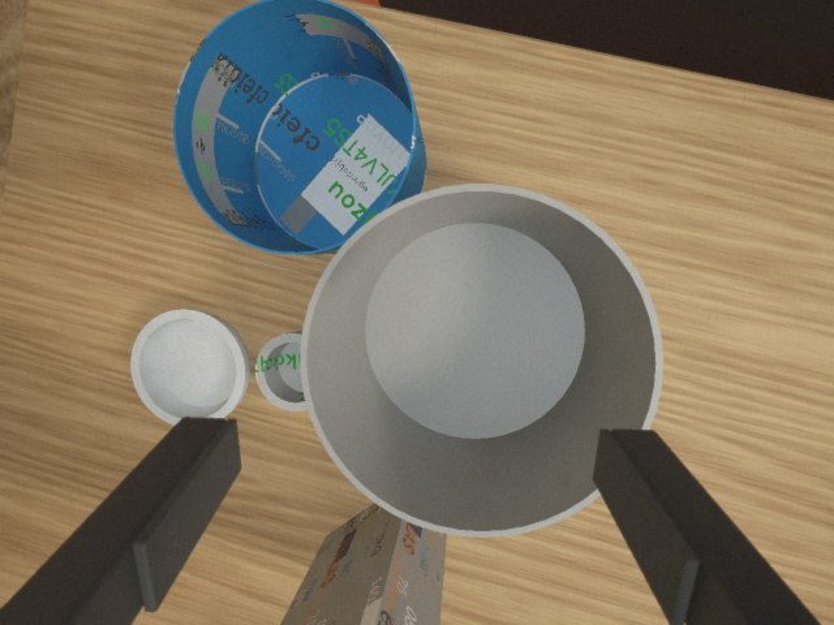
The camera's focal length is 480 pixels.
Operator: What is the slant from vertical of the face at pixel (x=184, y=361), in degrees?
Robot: 90
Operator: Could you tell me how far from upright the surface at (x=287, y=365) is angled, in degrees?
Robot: 90
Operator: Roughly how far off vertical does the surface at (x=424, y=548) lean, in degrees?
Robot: 0
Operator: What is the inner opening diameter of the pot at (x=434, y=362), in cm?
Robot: 12.3
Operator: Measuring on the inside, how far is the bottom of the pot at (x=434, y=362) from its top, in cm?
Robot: 8.2
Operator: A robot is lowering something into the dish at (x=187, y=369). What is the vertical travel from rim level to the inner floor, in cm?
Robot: 1.3
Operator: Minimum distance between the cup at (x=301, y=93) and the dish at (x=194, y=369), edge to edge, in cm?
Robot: 5.6
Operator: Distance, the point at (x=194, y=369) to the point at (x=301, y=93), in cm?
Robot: 16.2
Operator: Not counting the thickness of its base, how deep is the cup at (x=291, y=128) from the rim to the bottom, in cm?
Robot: 6.9
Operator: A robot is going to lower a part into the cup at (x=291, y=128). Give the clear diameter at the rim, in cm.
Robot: 9.4
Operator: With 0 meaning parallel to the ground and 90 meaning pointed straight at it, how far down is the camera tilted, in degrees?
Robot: 81
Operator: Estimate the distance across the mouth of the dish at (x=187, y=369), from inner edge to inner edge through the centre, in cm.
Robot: 5.5
